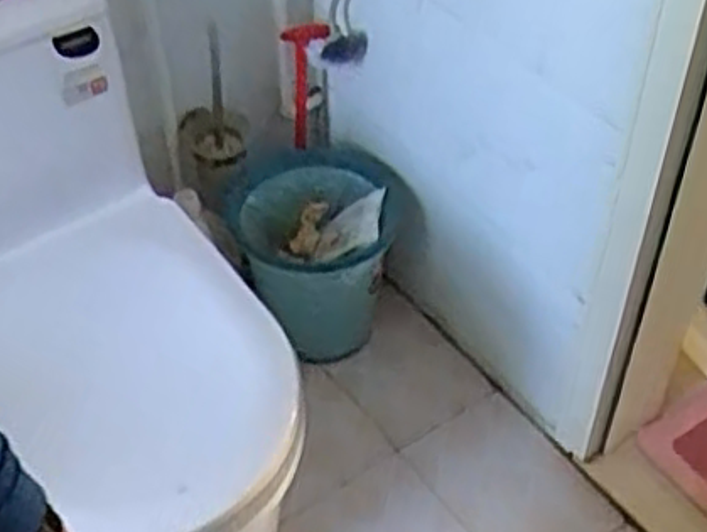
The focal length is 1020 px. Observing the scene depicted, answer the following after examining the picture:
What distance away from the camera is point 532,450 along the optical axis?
1615mm

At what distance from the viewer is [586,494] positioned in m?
1.539

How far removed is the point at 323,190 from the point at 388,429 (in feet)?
1.305

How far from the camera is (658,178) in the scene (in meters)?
1.334

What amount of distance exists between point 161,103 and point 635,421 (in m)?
0.907

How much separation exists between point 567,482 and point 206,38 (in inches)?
34.64

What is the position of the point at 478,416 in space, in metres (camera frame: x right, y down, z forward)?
(0.202, 0.242, 1.647)

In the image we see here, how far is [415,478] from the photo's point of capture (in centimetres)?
156.0

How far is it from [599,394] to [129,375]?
717 millimetres

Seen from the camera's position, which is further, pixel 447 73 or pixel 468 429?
pixel 468 429

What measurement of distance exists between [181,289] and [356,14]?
52.9 centimetres

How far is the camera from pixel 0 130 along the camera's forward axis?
127.7cm

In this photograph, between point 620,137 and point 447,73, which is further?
point 447,73

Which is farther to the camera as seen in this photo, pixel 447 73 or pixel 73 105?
pixel 447 73

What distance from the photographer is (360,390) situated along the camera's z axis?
64.28 inches

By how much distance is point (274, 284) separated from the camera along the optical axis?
1.630 m

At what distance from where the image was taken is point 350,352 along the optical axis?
167.0cm

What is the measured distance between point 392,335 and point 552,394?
31.0cm

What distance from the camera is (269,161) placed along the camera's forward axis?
164.7 centimetres

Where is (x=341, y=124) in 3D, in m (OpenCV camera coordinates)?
(-0.020, -0.243, 1.735)

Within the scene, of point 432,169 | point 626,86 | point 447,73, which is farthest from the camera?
point 432,169

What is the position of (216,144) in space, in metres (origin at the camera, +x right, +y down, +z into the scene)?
(-0.222, -0.198, 1.657)

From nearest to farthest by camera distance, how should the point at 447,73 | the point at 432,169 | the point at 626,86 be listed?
the point at 626,86 → the point at 447,73 → the point at 432,169
